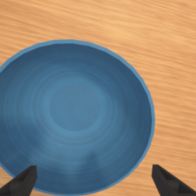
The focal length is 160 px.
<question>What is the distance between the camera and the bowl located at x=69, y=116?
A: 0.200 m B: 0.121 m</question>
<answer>A</answer>
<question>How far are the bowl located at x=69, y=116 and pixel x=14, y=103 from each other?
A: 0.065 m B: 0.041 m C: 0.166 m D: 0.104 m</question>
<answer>A</answer>
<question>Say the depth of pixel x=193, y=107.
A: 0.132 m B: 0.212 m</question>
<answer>B</answer>
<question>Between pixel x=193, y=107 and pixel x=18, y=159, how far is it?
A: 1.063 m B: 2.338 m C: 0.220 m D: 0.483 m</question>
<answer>C</answer>
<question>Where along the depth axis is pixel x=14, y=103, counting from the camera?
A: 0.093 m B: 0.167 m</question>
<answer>B</answer>
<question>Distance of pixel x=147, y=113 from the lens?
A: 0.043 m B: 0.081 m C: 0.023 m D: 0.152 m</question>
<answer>D</answer>
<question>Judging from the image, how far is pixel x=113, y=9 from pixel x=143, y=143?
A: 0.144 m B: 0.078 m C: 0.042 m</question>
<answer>A</answer>
